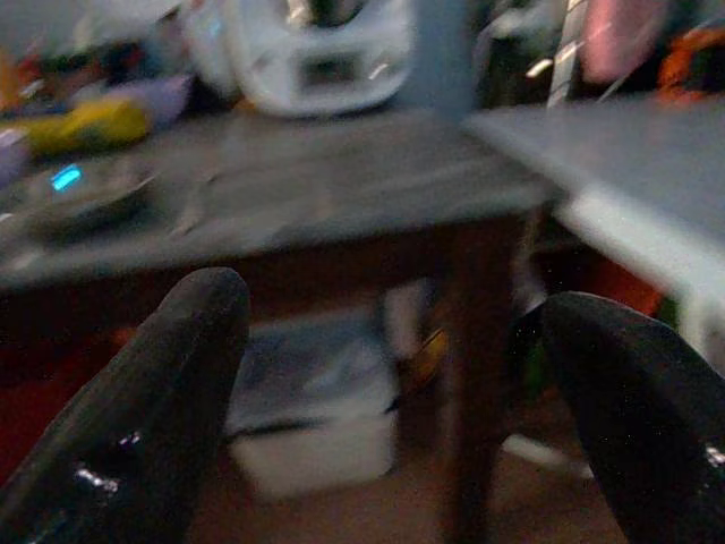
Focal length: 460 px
### Measure the straight-line distance from the spot at pixel (334, 447) to the spot at pixel (502, 32). (in mm) Answer in JSON.
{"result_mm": 795}

### What's the z-distance of the spot at pixel (179, 421) from the camera? (in mm) Answer in JSON.
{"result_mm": 66}

### Is the spot at pixel (392, 472) or is the spot at pixel (195, 249) the farther one from the camera? Answer in JSON.
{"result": "spot at pixel (392, 472)"}

### Please report the distance between the lens and the spot at pixel (334, 447). (in mm) Answer in JSON.
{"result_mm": 847}

### Which one is farther, camera-wise: the spot at pixel (377, 217) or the spot at pixel (354, 511)? Answer in JSON.
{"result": "spot at pixel (354, 511)"}

